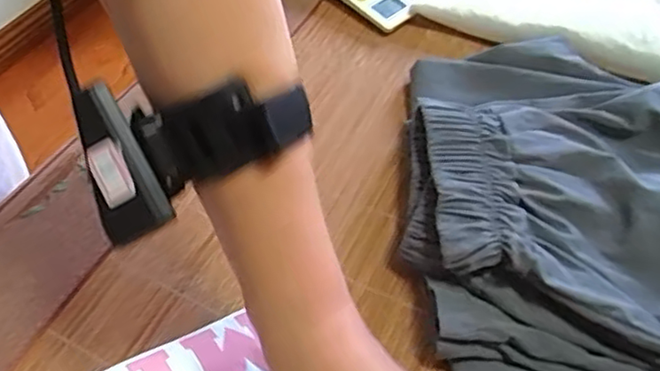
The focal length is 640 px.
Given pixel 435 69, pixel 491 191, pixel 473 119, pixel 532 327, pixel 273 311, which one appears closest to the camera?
pixel 273 311

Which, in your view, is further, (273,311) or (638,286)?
(638,286)

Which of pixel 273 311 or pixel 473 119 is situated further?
pixel 473 119

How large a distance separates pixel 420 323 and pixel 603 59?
0.923ft

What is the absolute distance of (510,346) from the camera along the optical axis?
369 mm

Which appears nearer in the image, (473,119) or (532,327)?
(532,327)

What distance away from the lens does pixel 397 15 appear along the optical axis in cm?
58.0

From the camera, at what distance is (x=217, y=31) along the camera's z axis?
0.254 m

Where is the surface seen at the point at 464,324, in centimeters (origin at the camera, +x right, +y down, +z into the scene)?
(7.4, 7.7, 36.9)

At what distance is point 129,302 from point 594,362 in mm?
276

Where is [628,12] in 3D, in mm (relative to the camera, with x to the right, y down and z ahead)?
(251, -147, 561)

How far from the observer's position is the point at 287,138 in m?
0.259

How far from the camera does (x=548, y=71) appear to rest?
520mm

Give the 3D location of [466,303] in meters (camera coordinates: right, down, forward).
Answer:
(0.078, 0.068, 0.384)

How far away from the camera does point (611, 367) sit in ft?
1.214

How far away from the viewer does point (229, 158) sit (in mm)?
259

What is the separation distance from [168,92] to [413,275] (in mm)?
211

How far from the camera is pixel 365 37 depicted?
58.1cm

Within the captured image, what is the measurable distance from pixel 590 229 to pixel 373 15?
27.4 cm

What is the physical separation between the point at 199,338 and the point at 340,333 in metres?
0.114

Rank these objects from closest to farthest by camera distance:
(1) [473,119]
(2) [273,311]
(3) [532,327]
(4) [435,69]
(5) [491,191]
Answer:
(2) [273,311] → (3) [532,327] → (5) [491,191] → (1) [473,119] → (4) [435,69]

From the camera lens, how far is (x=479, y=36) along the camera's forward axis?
568mm

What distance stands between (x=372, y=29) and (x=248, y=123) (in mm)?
356
